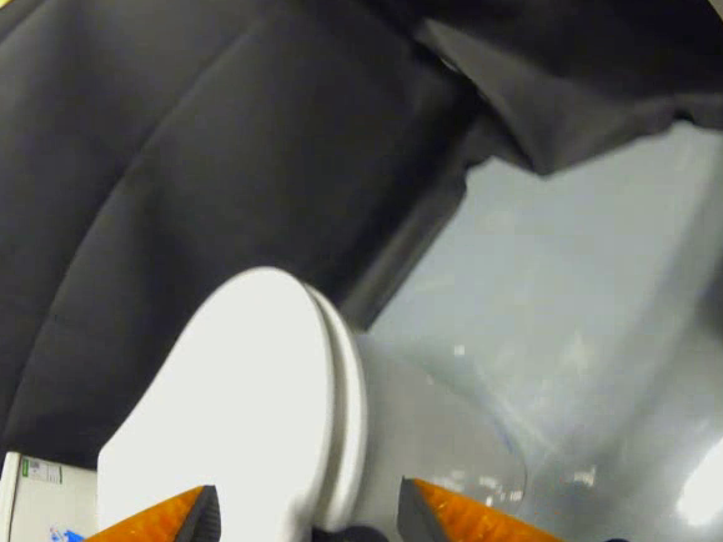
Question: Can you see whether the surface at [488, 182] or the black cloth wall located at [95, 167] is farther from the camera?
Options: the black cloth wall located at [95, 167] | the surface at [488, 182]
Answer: the surface at [488, 182]

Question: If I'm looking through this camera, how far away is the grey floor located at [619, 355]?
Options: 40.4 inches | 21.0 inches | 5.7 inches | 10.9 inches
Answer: 21.0 inches

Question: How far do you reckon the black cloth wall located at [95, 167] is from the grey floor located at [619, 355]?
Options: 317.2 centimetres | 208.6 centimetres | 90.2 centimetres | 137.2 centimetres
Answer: 90.2 centimetres

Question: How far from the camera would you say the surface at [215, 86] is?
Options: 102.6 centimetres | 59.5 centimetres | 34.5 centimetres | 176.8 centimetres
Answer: 59.5 centimetres

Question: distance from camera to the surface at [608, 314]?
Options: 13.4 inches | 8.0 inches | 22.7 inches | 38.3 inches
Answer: 22.7 inches

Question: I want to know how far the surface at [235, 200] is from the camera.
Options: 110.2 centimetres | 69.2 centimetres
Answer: 69.2 centimetres

